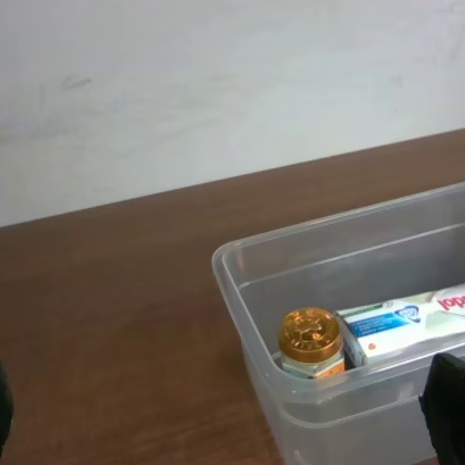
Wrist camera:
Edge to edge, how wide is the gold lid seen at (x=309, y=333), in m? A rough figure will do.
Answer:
0.04 m
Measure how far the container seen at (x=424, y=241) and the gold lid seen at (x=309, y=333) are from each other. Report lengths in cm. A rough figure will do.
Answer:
12 cm
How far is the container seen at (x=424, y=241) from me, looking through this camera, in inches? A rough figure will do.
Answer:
13 in
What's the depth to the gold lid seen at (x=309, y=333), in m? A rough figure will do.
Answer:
0.27 m
